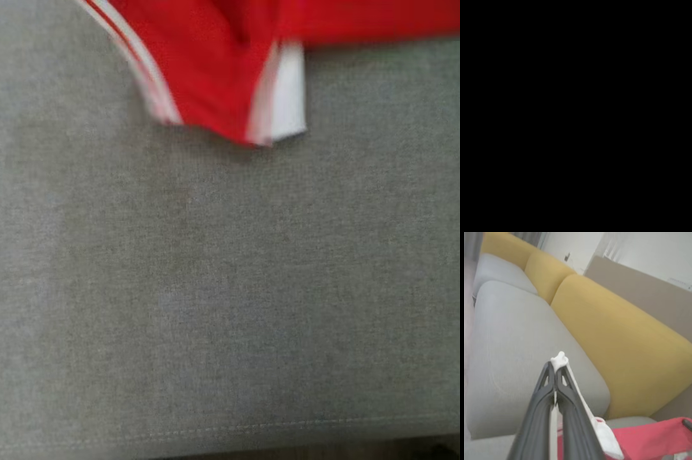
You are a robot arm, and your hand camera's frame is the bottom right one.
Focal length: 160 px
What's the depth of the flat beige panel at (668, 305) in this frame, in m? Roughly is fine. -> approximately 1.02 meters
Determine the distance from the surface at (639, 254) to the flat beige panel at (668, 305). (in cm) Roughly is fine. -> approximately 73 centimeters
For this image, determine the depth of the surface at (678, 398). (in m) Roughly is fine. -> approximately 0.88 meters
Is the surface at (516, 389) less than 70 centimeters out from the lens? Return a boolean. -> true
